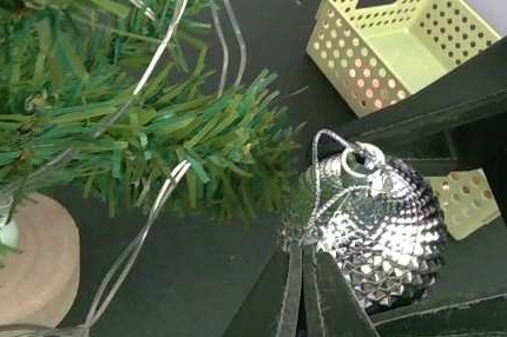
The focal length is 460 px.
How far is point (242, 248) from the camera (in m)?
0.360
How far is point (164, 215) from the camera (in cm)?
35.4
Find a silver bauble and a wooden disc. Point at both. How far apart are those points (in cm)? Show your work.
Silver bauble: pixel (383, 231), depth ≈ 11.9 cm
Wooden disc: pixel (34, 290), depth ≈ 25.0 cm
Gap in the image plane ≈ 17.9 cm
Depth gap = 25.0 - 11.9 = 13.1 cm
Straight-line distance = √(gap in the image plane² + depth gap²) = √(17.9² + 13.1²) = 22.2 cm
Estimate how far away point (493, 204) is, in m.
0.394
